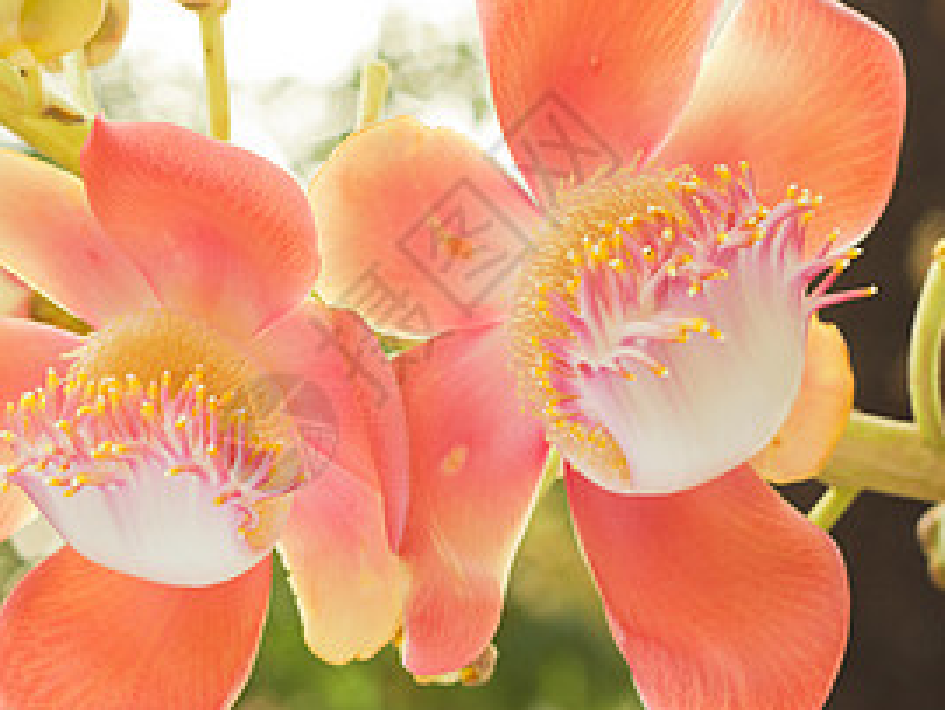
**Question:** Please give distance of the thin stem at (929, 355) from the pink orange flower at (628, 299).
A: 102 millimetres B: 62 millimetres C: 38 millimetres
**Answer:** B: 62 millimetres

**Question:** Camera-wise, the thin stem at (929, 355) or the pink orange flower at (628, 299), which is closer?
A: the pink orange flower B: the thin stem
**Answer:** A: the pink orange flower

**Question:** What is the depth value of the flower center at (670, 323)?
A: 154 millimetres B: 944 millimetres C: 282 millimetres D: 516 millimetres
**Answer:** C: 282 millimetres

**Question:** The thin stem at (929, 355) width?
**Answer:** 4 millimetres

